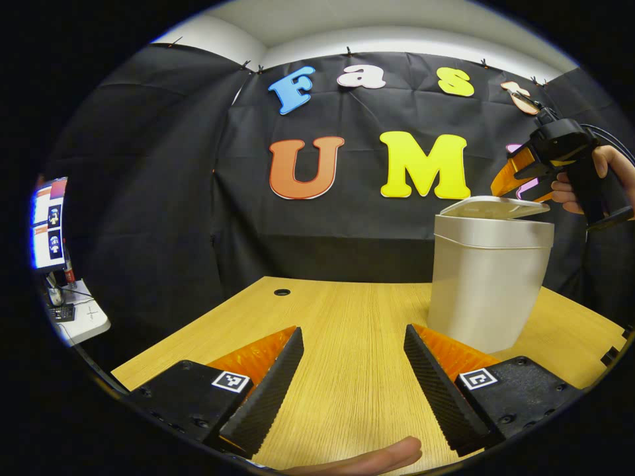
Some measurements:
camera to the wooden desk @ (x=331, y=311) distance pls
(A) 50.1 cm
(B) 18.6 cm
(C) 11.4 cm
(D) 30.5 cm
A
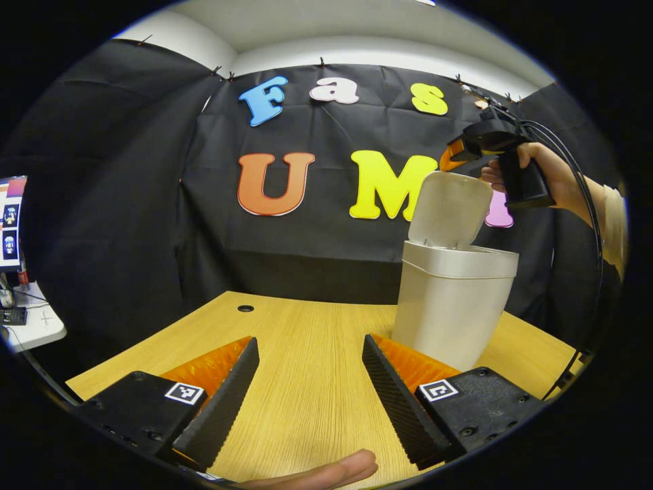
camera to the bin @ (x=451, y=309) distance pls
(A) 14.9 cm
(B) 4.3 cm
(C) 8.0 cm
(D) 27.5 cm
D
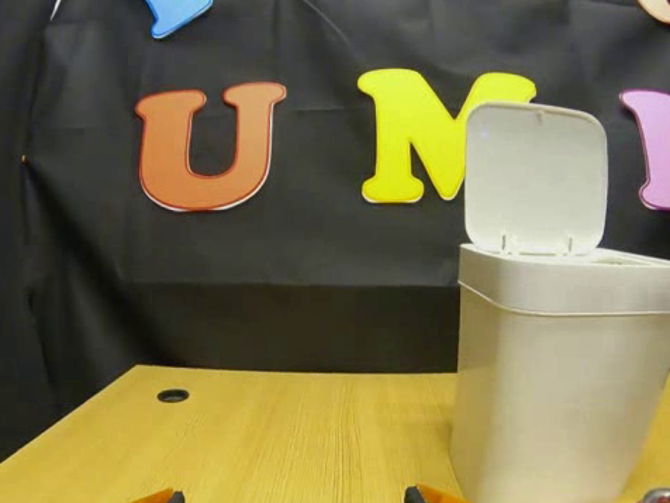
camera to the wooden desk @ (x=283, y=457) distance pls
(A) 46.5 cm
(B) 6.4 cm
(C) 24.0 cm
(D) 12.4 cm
A
